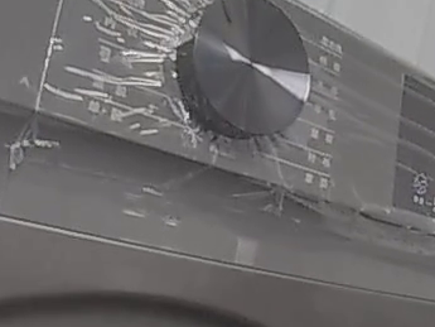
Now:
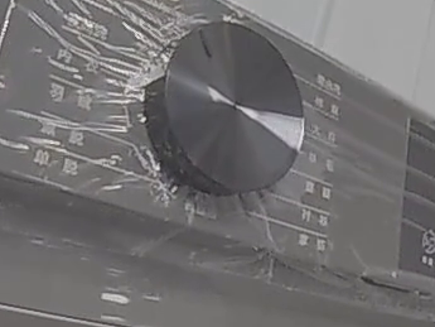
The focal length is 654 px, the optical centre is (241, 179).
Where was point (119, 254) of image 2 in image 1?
[154, 188]
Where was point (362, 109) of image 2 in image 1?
[362, 66]
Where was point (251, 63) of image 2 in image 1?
[265, 28]
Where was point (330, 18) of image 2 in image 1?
out of view
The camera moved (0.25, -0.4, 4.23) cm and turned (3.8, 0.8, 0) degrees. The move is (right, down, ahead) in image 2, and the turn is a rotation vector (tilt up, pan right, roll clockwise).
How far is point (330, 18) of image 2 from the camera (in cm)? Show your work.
Match in image 1: out of view, so can't triangulate
Depth by eye ≈ 100.3 cm
